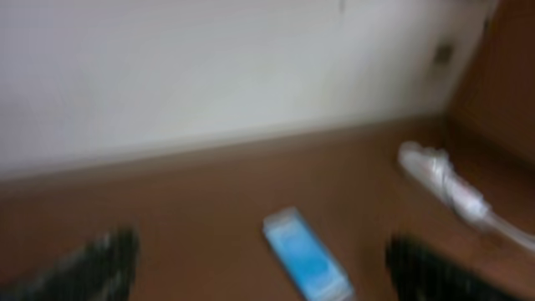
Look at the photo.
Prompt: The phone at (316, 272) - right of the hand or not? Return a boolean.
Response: True

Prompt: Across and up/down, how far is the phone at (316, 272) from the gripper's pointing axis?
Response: 3.1 in right, 11.7 in down

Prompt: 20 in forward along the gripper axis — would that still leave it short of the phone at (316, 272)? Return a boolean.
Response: False

